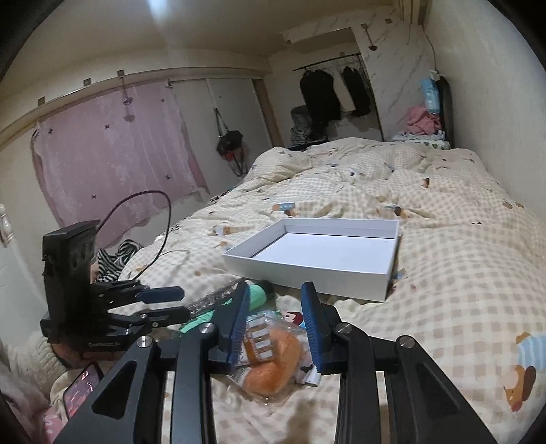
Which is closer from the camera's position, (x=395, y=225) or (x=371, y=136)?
(x=395, y=225)

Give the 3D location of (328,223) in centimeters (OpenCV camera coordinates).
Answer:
(11.0, -2.0, 42.4)

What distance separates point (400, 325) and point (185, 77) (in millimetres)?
2392

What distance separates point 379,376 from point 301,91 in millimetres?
2653

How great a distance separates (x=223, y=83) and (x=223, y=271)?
250.1 centimetres

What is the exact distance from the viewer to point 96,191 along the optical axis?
3.629ft

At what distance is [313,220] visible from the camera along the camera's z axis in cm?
44.4

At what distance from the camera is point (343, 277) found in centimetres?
23.0

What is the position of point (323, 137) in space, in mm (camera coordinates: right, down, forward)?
(614, -1207, 2403)

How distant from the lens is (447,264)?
0.150 metres

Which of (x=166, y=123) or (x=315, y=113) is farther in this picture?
(x=315, y=113)

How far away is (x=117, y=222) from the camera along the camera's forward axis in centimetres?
126.8

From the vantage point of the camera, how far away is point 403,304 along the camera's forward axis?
0.160m

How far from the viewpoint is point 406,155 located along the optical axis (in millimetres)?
772

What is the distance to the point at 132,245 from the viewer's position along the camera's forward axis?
71.5 cm

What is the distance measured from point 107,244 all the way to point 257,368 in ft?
5.347

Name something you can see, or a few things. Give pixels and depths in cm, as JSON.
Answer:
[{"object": "wrapped bun", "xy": [273, 362], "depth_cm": 15.2}]

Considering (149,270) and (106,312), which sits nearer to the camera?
(106,312)
